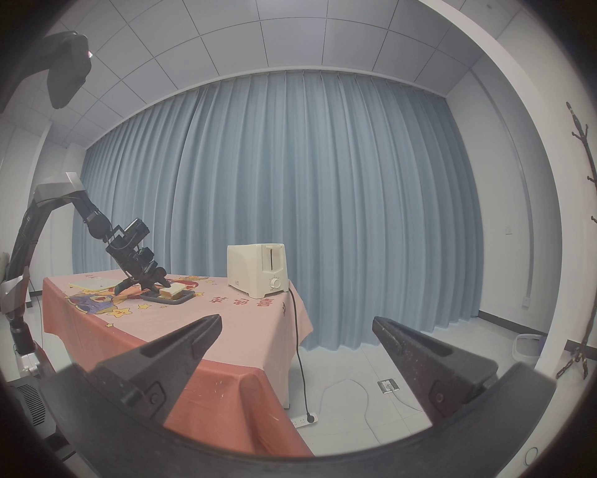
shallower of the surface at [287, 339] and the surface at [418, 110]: the surface at [287, 339]
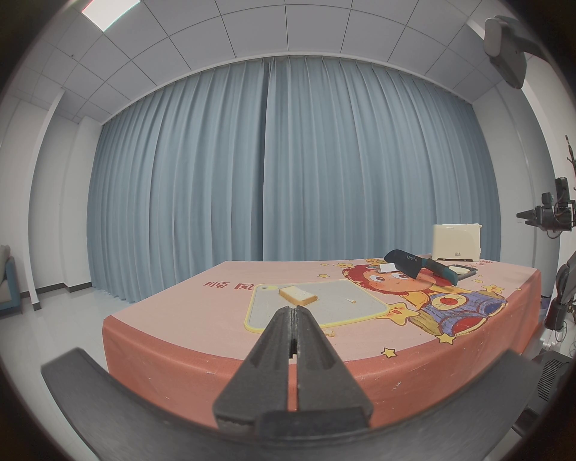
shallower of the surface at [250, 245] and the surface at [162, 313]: the surface at [162, 313]
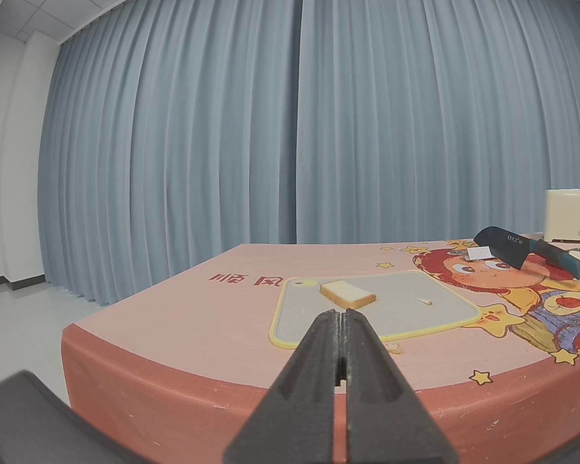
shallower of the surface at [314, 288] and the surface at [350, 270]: the surface at [314, 288]
